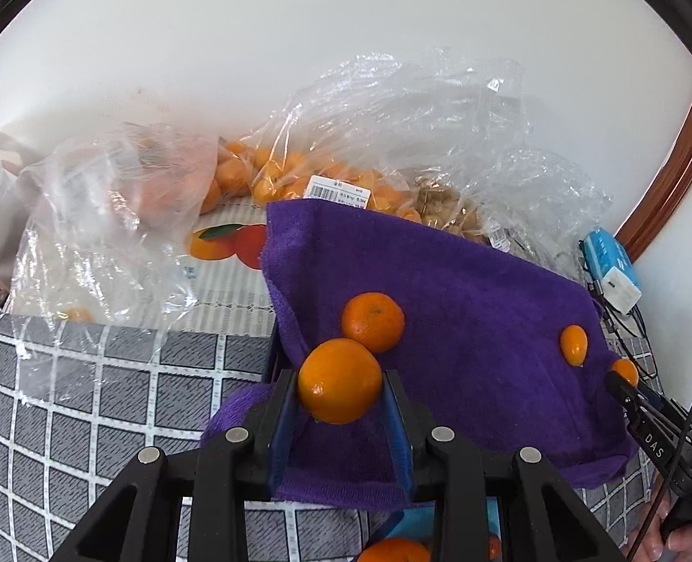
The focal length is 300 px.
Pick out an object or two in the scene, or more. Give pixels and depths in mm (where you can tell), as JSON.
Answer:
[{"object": "purple towel", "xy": [465, 315], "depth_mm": 239}, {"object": "grey checked cloth", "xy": [77, 402]}, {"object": "mandarin", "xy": [340, 380], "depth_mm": 101}, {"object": "kumquat", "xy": [572, 345], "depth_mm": 227}]

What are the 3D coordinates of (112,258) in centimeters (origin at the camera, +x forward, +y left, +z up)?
(16.3, 16.5, 2.0)

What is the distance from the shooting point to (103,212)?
16.4 cm

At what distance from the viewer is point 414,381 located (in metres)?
0.191

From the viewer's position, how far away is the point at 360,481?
0.142m

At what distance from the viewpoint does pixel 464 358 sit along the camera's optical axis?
0.211 m

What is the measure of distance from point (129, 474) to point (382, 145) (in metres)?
0.312

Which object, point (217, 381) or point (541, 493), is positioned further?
point (217, 381)

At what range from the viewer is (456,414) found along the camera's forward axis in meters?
0.181

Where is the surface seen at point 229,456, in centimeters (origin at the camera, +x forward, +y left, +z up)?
(6.0, 2.8, -4.3)

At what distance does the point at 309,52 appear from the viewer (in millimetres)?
240

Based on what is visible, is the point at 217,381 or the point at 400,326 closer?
the point at 217,381

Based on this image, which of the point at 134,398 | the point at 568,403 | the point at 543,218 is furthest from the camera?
the point at 543,218

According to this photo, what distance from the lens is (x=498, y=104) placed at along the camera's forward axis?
0.271 metres

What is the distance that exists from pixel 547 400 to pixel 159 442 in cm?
29.4

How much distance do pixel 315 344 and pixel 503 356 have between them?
158 mm

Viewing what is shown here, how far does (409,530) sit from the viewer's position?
0.128 meters

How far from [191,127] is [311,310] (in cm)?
26.8
